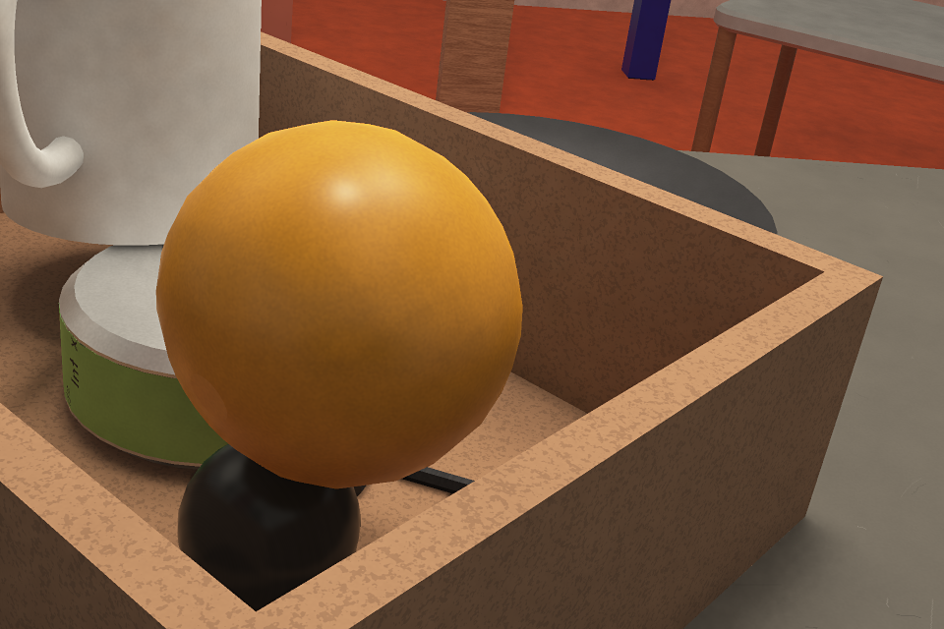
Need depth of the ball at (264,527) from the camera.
0.23 m from the camera.

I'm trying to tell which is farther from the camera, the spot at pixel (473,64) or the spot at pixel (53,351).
The spot at pixel (473,64), by depth.

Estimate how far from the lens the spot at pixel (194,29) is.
Depth: 0.31 m.

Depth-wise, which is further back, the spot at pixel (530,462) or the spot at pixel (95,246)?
It's the spot at pixel (95,246).

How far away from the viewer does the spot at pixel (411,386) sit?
Its depth is about 0.20 m.

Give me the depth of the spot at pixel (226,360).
0.20 m, roughly.

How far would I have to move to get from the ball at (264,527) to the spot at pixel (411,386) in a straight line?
Around 0.06 m, point to point.

